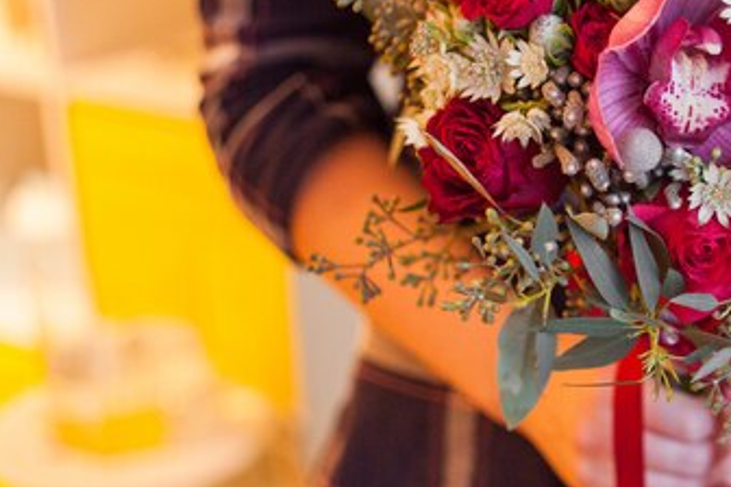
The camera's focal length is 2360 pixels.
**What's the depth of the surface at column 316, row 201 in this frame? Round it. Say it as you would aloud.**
four feet

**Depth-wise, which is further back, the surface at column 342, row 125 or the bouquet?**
the surface at column 342, row 125

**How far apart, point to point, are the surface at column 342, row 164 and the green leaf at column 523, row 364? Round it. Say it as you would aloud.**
one foot

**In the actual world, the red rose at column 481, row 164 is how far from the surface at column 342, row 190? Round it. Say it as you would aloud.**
one foot

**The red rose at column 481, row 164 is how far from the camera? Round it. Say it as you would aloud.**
three feet

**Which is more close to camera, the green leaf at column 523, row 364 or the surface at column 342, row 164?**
the green leaf at column 523, row 364

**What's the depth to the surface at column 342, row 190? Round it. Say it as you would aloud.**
four feet

